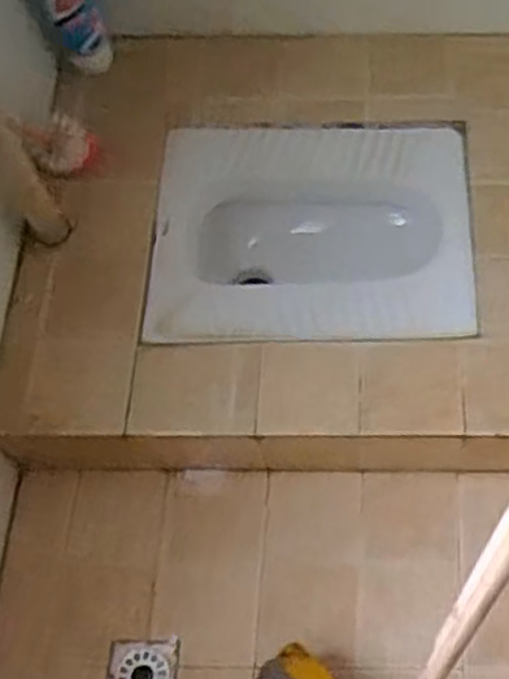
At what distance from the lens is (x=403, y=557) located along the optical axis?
113.4 cm

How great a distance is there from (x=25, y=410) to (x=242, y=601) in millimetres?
423

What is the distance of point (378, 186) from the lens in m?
1.404

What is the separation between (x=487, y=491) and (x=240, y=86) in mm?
796

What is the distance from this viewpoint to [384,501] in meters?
1.261

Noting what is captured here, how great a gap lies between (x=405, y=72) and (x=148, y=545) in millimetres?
915

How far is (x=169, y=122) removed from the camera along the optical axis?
4.631 ft

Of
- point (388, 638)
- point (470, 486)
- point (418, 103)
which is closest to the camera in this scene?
point (388, 638)

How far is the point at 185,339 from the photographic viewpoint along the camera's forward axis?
4.084ft

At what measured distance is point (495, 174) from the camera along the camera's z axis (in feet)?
4.252

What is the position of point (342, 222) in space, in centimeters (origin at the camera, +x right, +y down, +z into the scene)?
(15.8, -20.3, 141.6)

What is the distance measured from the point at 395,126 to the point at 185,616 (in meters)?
0.869

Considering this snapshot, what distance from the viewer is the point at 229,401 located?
3.857 ft

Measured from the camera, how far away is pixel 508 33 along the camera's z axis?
142.2 cm

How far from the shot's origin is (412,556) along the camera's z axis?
1.134 m

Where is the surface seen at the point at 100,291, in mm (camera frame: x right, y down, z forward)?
(-227, -70, 1281)

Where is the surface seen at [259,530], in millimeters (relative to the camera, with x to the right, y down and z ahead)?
(9, 303, 1257)

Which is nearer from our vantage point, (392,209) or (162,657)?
(162,657)

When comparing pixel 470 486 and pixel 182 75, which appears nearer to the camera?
pixel 470 486

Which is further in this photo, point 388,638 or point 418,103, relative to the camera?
point 418,103

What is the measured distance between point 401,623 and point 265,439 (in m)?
0.331

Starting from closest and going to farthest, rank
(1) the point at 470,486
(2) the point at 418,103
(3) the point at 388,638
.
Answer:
(3) the point at 388,638, (1) the point at 470,486, (2) the point at 418,103

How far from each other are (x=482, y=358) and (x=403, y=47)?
0.635 metres
